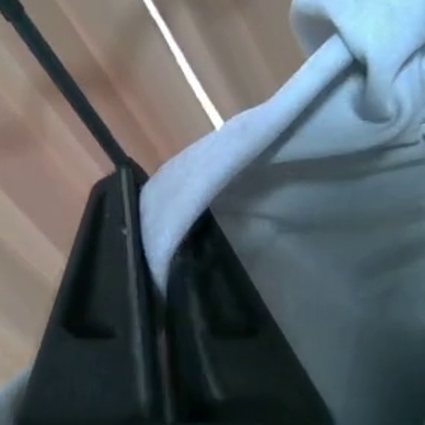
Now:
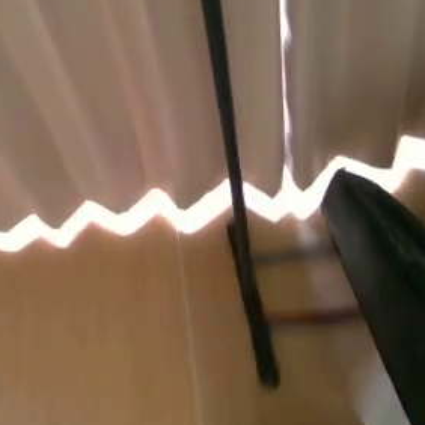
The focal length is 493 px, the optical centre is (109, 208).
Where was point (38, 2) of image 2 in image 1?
[45, 236]
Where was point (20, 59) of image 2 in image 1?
[43, 279]
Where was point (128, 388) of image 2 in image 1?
out of view
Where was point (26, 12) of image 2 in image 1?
[38, 245]
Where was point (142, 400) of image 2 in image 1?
out of view
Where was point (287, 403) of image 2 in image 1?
out of view
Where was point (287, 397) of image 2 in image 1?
out of view
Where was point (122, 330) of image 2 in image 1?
out of view
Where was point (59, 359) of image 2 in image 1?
out of view
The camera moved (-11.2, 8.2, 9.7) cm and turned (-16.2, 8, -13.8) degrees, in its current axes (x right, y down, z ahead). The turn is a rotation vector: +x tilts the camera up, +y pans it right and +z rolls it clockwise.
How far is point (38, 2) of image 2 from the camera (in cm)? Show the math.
Same point in image 1: (45, 236)
Lens distortion: small
With the camera's turn undone = (45, 236) rotated by (16.2, -8, 13.8) degrees = (-17, 69)
Shift in y = 69 - 2 = 67 px
Pixels from centre = 69 - 208 = -139 px
Depth = (focal length × move down - pixels from centre × move ahead) / shift = (493 × 8.2 - (-139) × 9.7) / 67 = (4042.6 - (-1348.3)) / 67 = 5390.9 / 67 = 80.5 cm
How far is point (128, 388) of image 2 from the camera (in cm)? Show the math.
Same point in image 1: out of view, so can't triangulate
Depth ≈ 106.0 cm
